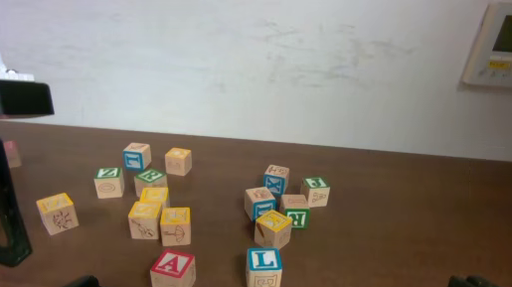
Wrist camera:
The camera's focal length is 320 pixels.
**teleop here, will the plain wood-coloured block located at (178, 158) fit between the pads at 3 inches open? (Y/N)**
Y

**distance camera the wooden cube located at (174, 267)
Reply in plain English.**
Depth: 11.2 inches.

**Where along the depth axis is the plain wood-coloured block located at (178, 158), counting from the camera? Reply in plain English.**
The plain wood-coloured block located at (178, 158) sits about 18.9 inches away.

